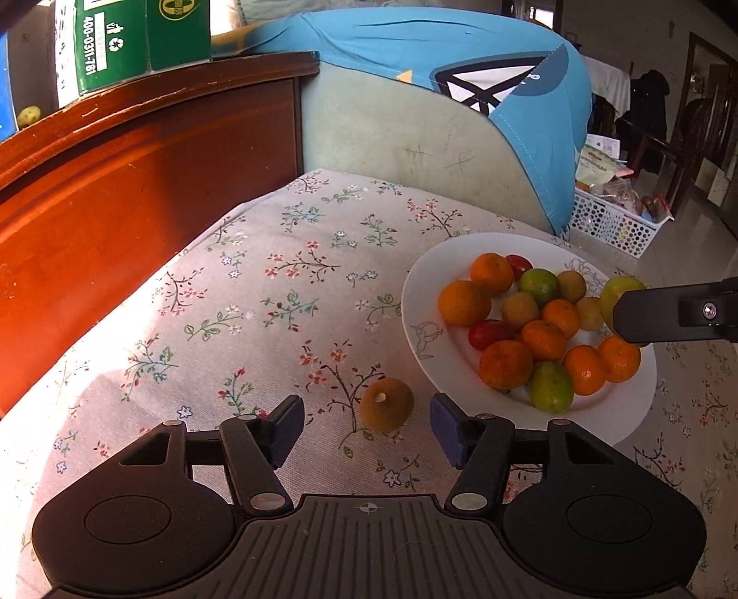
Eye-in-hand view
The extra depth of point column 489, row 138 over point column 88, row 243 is 4 inches.
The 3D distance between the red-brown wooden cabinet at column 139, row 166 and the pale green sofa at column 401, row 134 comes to 10 inches.
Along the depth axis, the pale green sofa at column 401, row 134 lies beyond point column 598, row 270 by 3 inches.
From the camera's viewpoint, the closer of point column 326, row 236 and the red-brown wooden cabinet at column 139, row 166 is the red-brown wooden cabinet at column 139, row 166.
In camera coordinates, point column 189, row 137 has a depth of 10 inches.
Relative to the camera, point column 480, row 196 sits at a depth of 13 inches.
